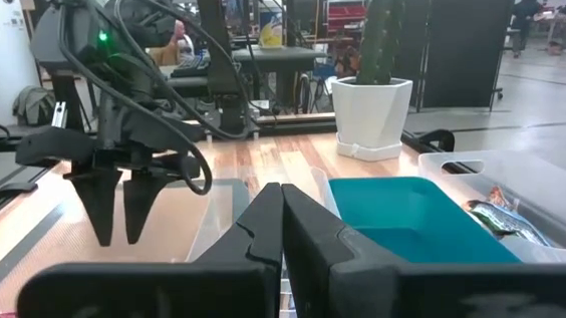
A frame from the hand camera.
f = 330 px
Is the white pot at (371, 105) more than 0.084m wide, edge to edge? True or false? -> True.
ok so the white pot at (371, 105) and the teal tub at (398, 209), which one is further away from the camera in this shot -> The white pot is further.
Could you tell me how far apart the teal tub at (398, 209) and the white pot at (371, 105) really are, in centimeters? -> They're about 23.7cm apart.
